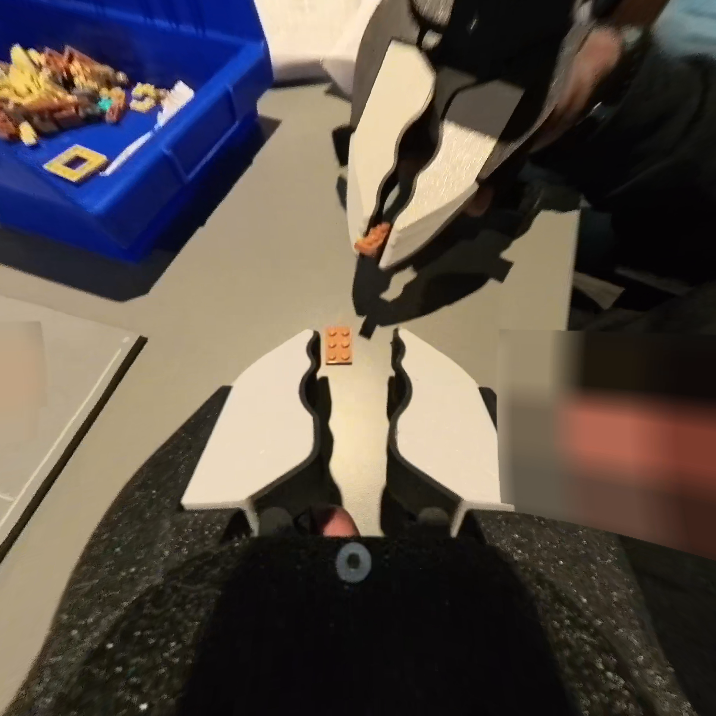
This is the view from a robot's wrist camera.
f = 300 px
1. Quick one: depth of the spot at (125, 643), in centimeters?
4.1
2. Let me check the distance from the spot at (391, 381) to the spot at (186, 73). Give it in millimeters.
329
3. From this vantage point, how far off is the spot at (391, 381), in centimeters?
17.7
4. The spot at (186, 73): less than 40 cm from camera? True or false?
true
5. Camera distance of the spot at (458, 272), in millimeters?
211
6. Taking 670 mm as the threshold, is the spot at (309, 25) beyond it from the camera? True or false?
false
